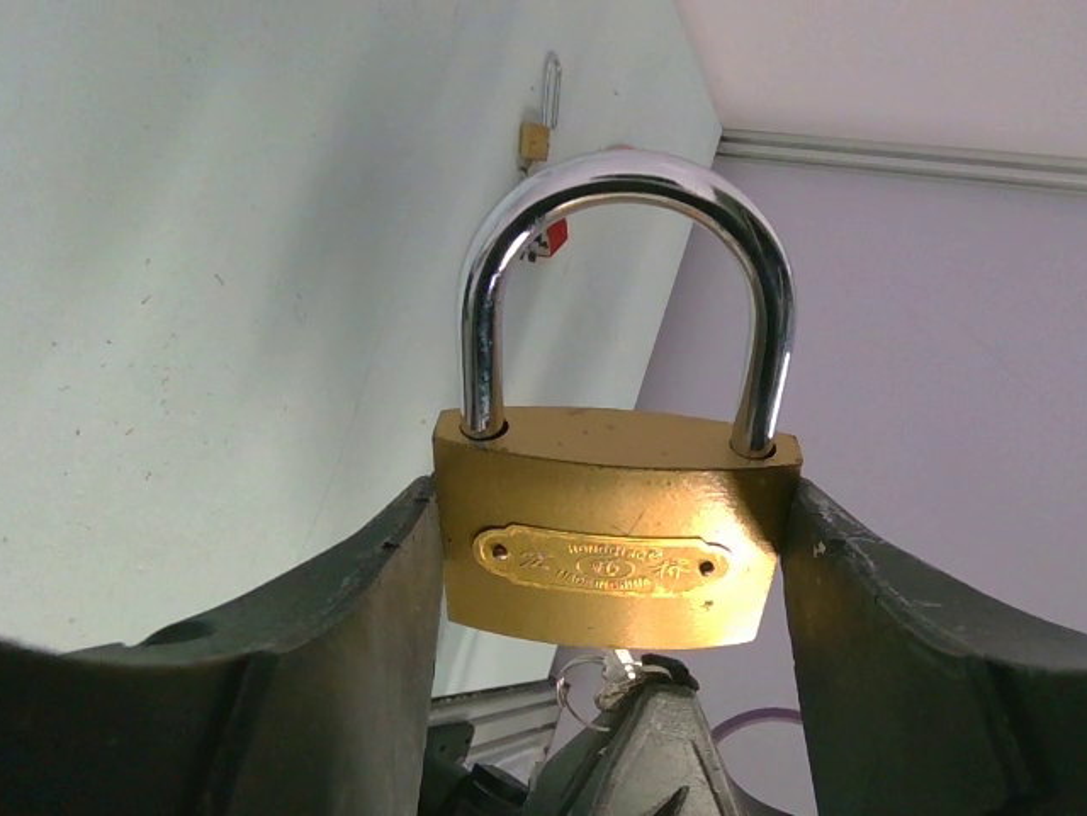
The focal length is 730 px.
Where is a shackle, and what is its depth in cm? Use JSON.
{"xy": [610, 177], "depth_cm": 10.4}
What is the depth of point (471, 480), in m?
0.130
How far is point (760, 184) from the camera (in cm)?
96.0
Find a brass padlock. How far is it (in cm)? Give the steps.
Location: (615, 509)
Edge pixels: (464, 399), (780, 399)
Apparent size = 780 − 464 = 316 px
Actual size ≈ 5.4 cm
Depth = focal length × actual size / apparent size = 730 × 5.4 / 316 = 12.5 cm
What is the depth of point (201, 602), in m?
0.396
